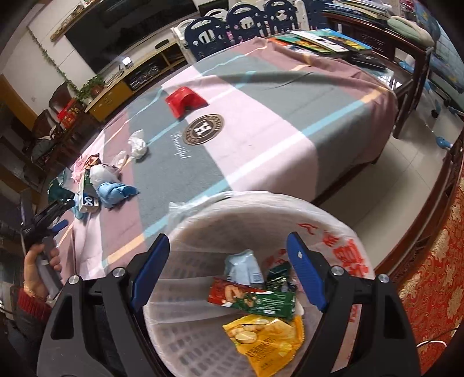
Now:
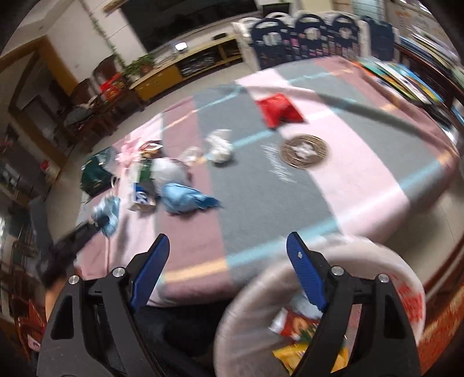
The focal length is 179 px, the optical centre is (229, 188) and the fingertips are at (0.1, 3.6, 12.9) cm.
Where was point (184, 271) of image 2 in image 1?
[118, 251]
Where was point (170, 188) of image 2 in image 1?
[101, 187]
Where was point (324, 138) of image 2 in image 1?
[222, 113]
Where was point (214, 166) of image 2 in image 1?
[136, 162]
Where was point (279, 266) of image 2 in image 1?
[175, 229]
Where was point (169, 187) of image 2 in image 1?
[101, 186]
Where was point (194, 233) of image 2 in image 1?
[123, 219]
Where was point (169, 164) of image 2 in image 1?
[99, 168]
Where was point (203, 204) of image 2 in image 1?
[125, 193]
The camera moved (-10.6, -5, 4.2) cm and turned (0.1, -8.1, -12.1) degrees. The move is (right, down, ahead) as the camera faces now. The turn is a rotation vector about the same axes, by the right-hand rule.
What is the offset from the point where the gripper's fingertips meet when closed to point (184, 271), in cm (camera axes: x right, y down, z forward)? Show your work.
In image 1: (118, 251)
Lens distortion: large, but it has little effect on this depth
Without the rotation = (118, 251) rotated by (-0.1, 8.1, 12.1) degrees = (141, 226)
Disparity in y = 226 − 271 = -45 px
Pixels from centre = 226 − 188 = 38 px
Depth = (focal length × move down − pixels from centre × move ahead) ÷ disparity = (179 × (-5) − 38 × 4.2) ÷ (-45) = (-895 − 159.6) ÷ (-45) = -1054.6 ÷ (-45) = 23.4 cm
Right of the camera ≈ -6.6 cm
Down from the camera ≈ 12.2 cm
From the fingertips = (right, down, depth) − fingertips = (-6.6, 12.2, 23.4) − (0.1, 3.6, 12.9) = (-6.7, 8.6, 10.5) cm
If I closed now, would that point be between the fingertips? no
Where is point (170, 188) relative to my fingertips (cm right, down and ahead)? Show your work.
In image 1: (101, 187)
Lens distortion: too large to triangulate
Estimated depth ≈ 27.0 cm
Right of the camera ≈ -9.4 cm
Down from the camera ≈ 0.1 cm
From the fingertips = (right, down, depth) − fingertips = (-9.4, 0.1, 27.0) − (0.1, 3.6, 12.9) = (-9.5, -3.5, 14.1) cm
If I closed now, would that point be between the fingertips? no
